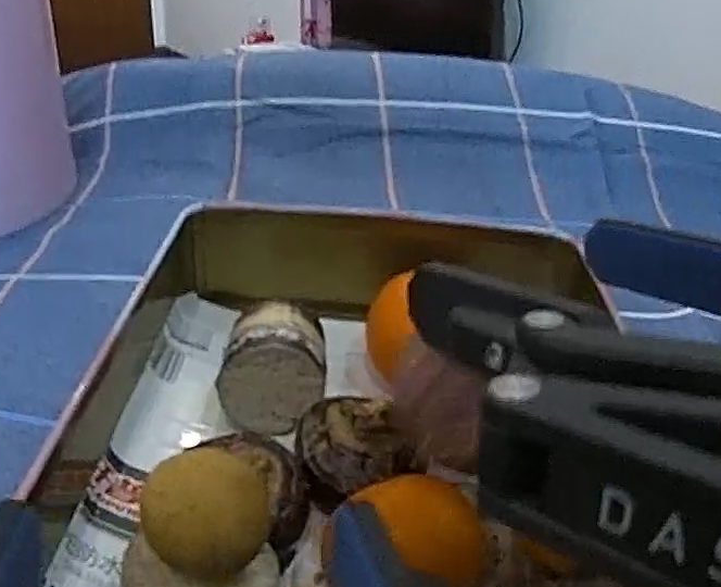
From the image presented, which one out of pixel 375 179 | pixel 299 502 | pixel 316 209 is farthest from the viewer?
pixel 375 179

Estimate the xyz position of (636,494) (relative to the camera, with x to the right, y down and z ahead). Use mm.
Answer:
(34, 22, 71)

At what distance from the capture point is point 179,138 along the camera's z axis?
396 mm

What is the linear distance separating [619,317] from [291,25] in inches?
105.40

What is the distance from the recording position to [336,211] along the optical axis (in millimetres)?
241

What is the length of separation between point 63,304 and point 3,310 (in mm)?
26

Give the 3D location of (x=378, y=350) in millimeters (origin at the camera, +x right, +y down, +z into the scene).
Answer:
(6, 18, 219)

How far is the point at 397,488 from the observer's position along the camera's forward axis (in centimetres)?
15.0

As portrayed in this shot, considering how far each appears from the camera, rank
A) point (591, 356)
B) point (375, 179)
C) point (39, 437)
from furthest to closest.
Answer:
point (375, 179), point (39, 437), point (591, 356)

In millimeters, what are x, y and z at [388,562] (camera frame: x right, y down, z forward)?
(6, 40, 96)

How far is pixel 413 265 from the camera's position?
25.1cm

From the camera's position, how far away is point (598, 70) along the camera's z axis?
1479 millimetres

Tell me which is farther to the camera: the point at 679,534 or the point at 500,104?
the point at 500,104

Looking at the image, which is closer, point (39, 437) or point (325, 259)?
point (39, 437)

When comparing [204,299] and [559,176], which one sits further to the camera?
[559,176]

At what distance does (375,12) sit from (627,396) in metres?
2.02

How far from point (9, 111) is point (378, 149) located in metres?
0.21

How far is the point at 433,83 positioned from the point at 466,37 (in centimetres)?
135.2

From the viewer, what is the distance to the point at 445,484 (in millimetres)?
155

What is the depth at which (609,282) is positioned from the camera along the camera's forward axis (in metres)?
0.18

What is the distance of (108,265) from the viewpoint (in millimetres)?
283

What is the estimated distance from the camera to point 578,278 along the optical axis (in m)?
0.23
